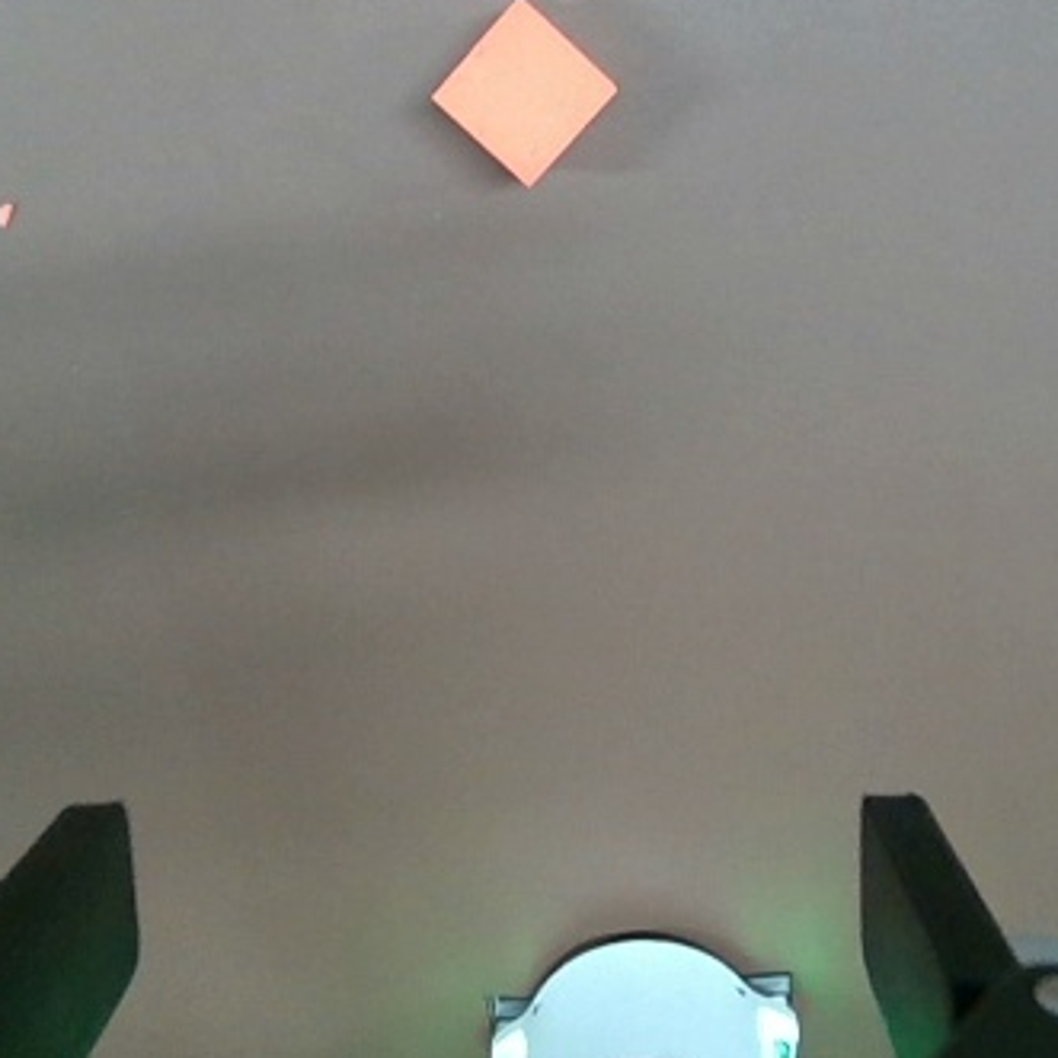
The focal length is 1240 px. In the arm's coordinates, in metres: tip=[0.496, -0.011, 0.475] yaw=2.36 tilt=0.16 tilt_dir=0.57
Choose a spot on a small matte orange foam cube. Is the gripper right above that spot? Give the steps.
Small matte orange foam cube: at (525, 91)
Going straight down, the gripper lands at: (581, 228)
Gap right in the image ≈ -0.022 m
Gap up in the image ≈ 0.071 m
Image right, in the arm's axes = (cos(yaw), sin(yaw)) = (cos(2.36), sin(2.36)) = (-0.710, 0.704)
Image up, in the arm's axes = (-sin(yaw), cos(yaw)) = (-0.704, -0.710)
Move = gap right * image right + gap up * image up = -0.022 * (-0.710, 0.704) + 0.071 * (-0.704, -0.710) = (-0.034, -0.066) m
Target = tip + move = (0.496, -0.011) + (-0.034, -0.066) = (0.462, -0.077) m
Distance to move = sqrt((-0.034)^2 + (-0.066)^2) = 0.074 m
Lined up (within 0.02 m)? 0.074 >= 0.02, so no
